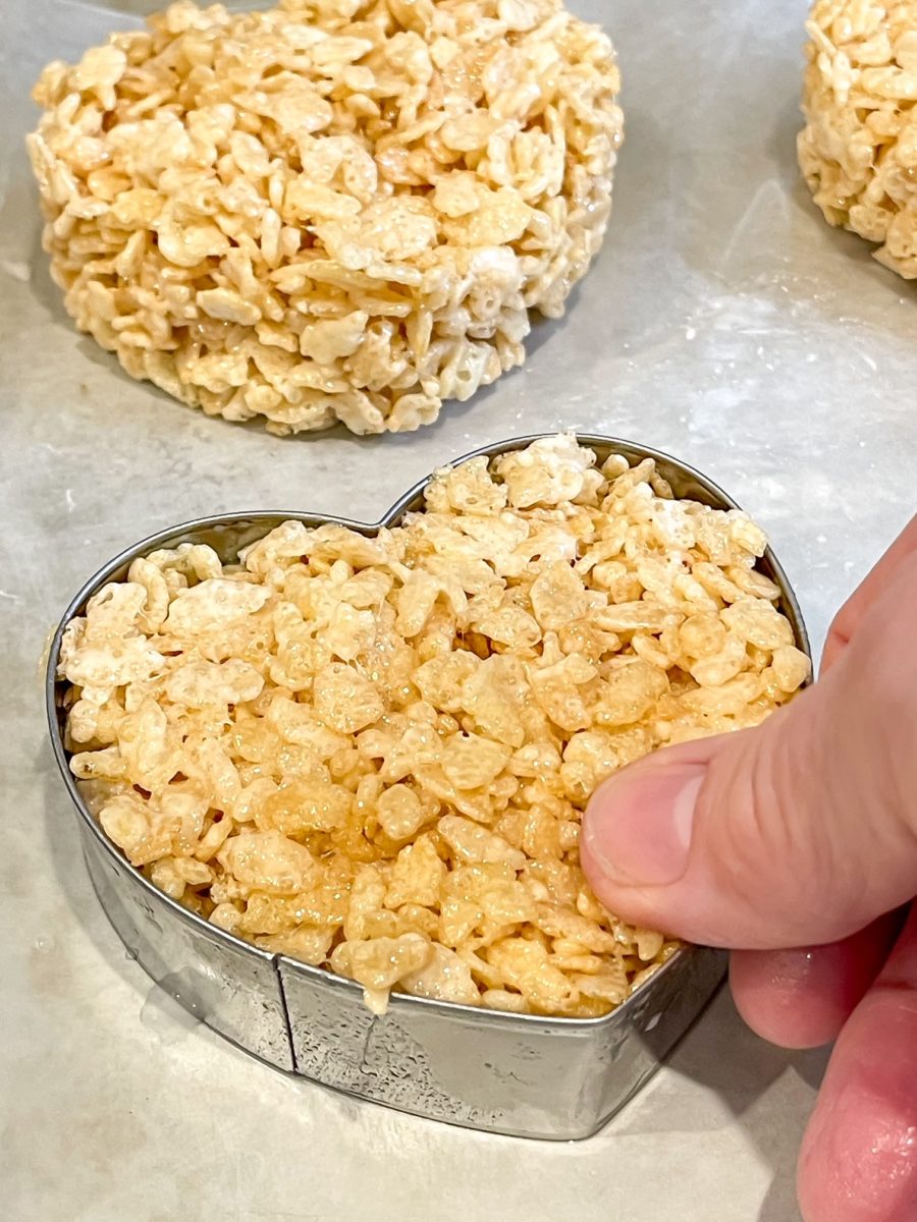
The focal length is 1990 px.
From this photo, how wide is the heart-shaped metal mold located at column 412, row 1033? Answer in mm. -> 82 millimetres
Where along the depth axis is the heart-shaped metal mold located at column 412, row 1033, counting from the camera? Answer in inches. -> 8.3 inches
